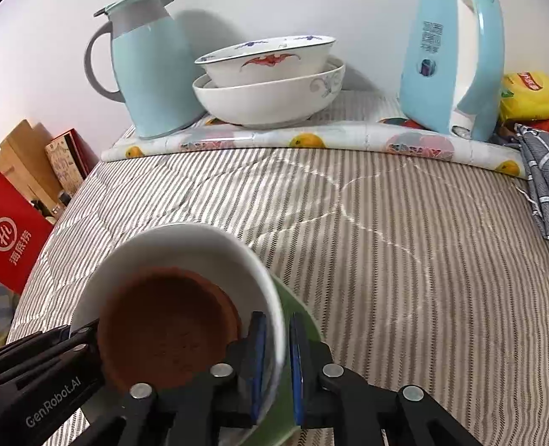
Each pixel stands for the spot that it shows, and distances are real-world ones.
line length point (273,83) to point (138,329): 9.1 inches
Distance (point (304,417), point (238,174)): 9.5 inches
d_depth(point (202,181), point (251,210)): 1.6 inches
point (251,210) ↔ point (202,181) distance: 3.1 inches
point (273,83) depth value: 9.0 inches
